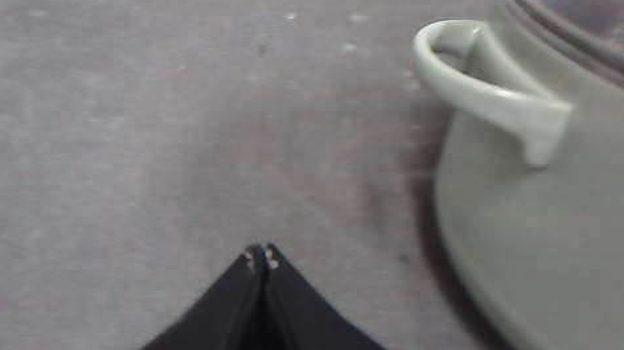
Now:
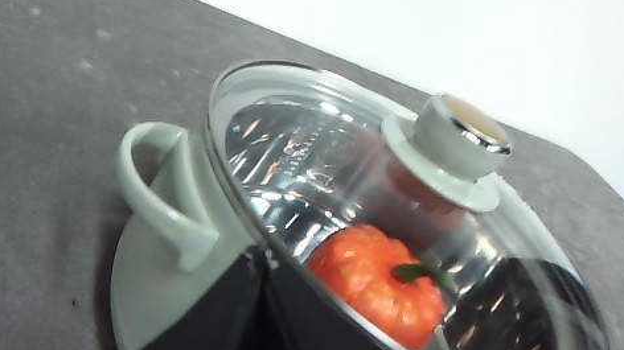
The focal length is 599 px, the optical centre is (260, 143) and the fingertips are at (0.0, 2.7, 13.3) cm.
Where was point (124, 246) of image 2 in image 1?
[445, 175]
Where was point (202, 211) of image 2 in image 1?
[538, 88]
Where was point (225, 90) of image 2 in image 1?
out of view
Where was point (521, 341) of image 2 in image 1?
out of view
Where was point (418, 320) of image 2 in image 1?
out of view
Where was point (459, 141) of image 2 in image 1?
out of view
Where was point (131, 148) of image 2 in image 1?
[429, 46]
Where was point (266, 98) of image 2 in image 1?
out of view
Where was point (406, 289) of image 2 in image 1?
out of view
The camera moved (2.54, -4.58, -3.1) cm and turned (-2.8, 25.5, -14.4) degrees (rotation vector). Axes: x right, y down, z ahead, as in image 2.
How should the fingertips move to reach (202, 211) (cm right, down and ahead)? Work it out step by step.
Match in image 1: (538, 88)
Lens distortion: small
Without the rotation = (538, 88) rotated by (2.8, -25.5, 14.4) degrees = (264, 98)
Parallax in y = 98 − 211 = -113 px
Pixels from centre = 98 − 143 = -45 px
Depth = (focal length × move down − pixels from centre × move ahead) ÷ parallax = (599 × (-4.58) − (-45) × (-3.1)) ÷ (-113) = (-2743.42 − 139.5) ÷ (-113) = -2882.92 ÷ (-113) = 25.5 cm
Right of the camera = (x − centre x) × depth ÷ focal length = (202 − 260) × 25.5 ÷ 599 = -2.5 cm
Down from the camera = (y − centre y) × depth ÷ focal length = (211 − 143) × 25.5 ÷ 599 = 2.9 cm
From the fingertips = (right, down, depth) − fingertips = (-2.5, 2.9, 25.5) − (0.0, 2.7, 13.3) = (-2.5, 0.2, 12.2) cm
Would closing now pinch that exact spot? no
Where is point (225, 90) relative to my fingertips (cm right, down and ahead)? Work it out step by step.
Match in image 1: out of view, so can't triangulate
Depth by eye ≈ 31.9 cm
Right of the camera = (x − centre x) × depth ÷ focal length = (225 − 260) × 31.9 ÷ 599 = -1.9 cm
Down from the camera = (y − centre y) × depth ÷ focal length = (90 − 143) × 31.9 ÷ 599 = -2.8 cm
From the fingertips = (right, down, depth) − fingertips = (-1.9, -2.8, 31.9) − (0.0, 2.7, 13.3) = (-1.9, -5.5, 18.6) cm
Would closing now pinch that exact spot? no
